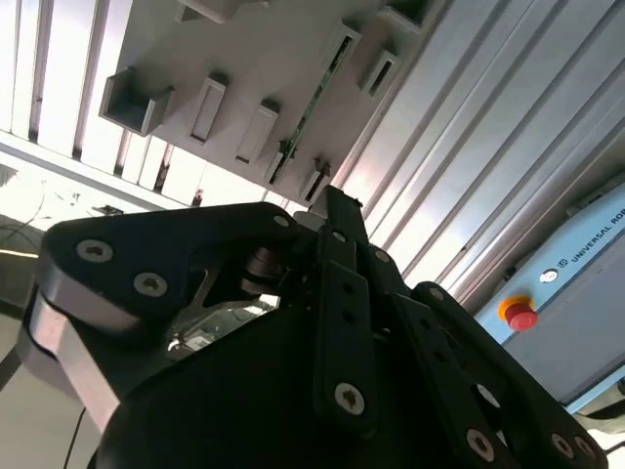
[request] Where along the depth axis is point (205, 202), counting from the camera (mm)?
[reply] The camera is separated from point (205, 202) by 393 millimeters.
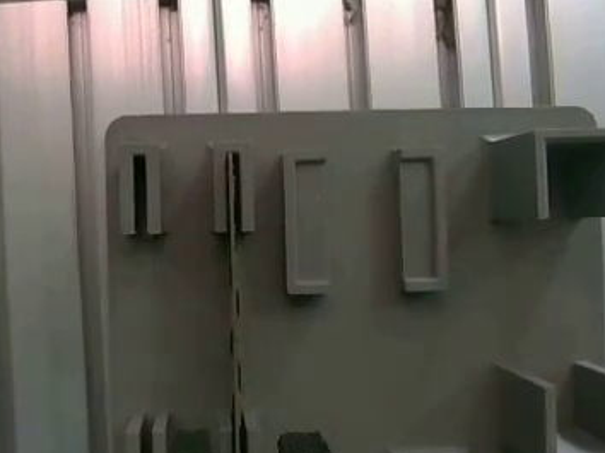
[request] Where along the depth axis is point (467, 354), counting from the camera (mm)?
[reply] The camera is separated from point (467, 354) by 295 millimeters.
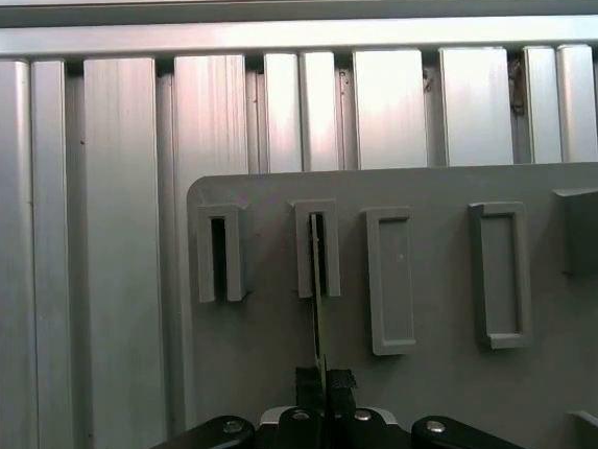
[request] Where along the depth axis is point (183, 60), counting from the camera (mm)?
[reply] The camera is separated from point (183, 60) by 182 millimeters.
